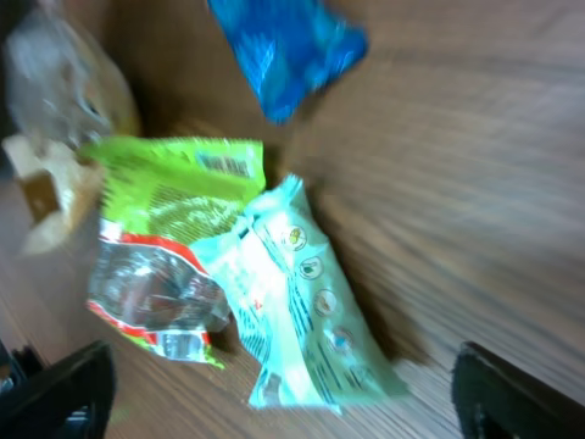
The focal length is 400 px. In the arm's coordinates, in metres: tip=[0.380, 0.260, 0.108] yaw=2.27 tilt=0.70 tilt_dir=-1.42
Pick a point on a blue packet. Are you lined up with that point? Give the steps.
Blue packet: at (294, 43)
Where the gripper would land, going straight down: (427, 272)
Gap right in the image: about -0.062 m
Gap up in the image: about 0.113 m
Image right, in the arm's axes = (cos(yaw), sin(yaw)) = (cos(2.27), sin(2.27)) = (-0.644, 0.765)
Image up, in the arm's axes = (-sin(yaw), cos(yaw)) = (-0.765, -0.644)
Move = gap right * image right + gap up * image up = -0.062 * (-0.644, 0.765) + 0.113 * (-0.765, -0.644) = (-0.047, -0.120) m
Target = tip + move = (0.380, 0.260) + (-0.047, -0.120) = (0.333, 0.140) m
Distance to move = sqrt((-0.047)^2 + (-0.120)^2) = 0.129 m
Lined up (within 0.02 m)? 0.129 >= 0.02, so no
